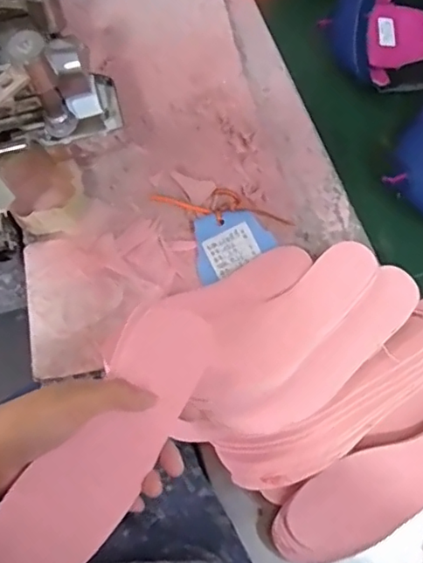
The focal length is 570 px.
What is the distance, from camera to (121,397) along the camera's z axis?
16.45 inches

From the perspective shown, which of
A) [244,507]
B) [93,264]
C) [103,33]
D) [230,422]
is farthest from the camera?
[103,33]

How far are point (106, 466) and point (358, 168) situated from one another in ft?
1.46

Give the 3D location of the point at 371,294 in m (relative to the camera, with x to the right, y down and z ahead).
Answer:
(0.150, 0.012, 0.535)

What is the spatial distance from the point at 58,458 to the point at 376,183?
0.47 meters

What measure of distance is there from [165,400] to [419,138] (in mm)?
376

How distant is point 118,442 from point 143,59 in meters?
0.48

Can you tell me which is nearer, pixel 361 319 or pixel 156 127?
pixel 361 319

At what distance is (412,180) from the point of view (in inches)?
24.18

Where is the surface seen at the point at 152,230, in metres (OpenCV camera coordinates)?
(-0.064, -0.057, 0.624)

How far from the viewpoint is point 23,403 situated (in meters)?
0.40

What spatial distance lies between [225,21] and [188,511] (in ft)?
1.87

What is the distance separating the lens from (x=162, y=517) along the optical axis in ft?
1.71

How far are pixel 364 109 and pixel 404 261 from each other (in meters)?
0.20

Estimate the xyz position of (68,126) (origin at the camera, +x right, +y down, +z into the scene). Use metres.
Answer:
(-0.132, -0.144, 0.518)

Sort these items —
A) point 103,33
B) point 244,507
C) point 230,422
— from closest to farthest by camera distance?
point 230,422
point 244,507
point 103,33

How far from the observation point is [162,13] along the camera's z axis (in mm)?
721

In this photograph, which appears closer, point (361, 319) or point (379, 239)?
point (361, 319)

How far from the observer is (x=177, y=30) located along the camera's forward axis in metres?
0.71

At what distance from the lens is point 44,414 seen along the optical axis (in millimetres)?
397

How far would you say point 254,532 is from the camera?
540 mm

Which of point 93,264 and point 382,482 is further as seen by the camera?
point 93,264

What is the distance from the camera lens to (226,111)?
0.66m
